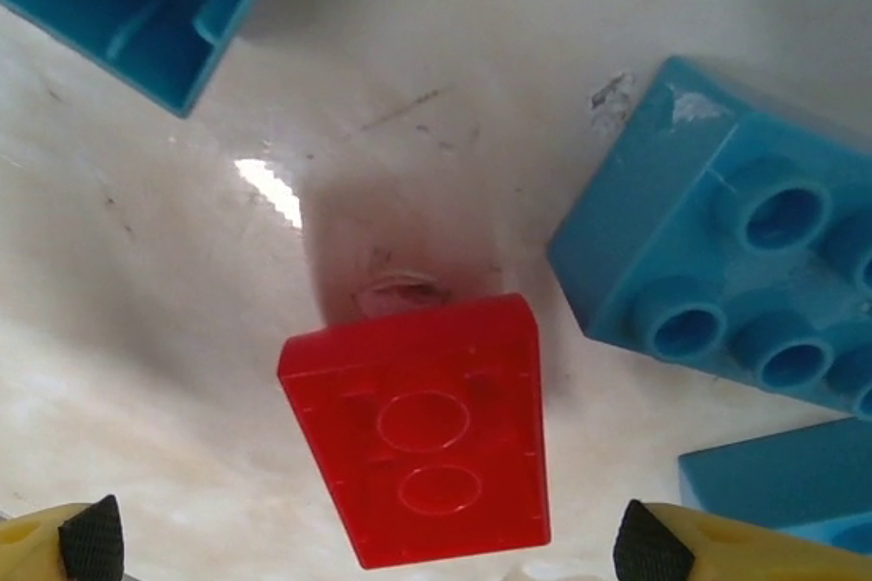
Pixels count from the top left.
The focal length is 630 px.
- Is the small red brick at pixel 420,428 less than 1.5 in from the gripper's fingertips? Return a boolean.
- True
